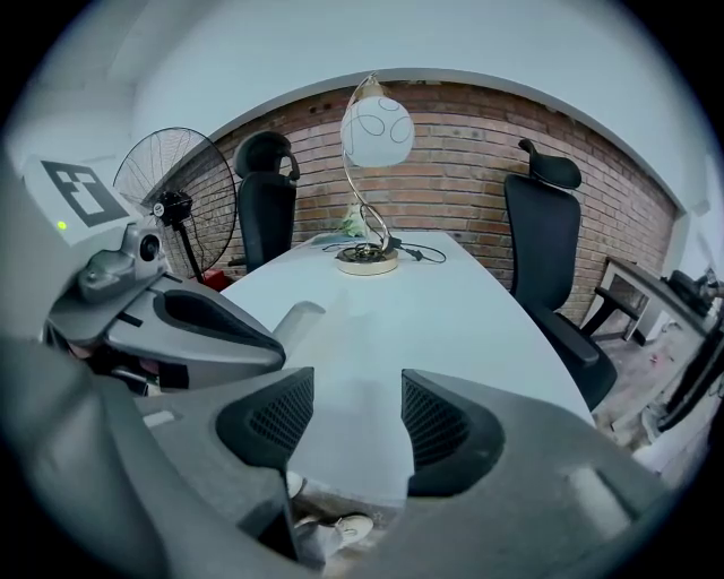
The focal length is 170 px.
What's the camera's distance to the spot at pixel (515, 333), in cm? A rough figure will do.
~18 centimetres.

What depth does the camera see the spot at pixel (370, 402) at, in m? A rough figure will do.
~0.13 metres.

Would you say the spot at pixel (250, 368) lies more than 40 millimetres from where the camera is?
Yes.

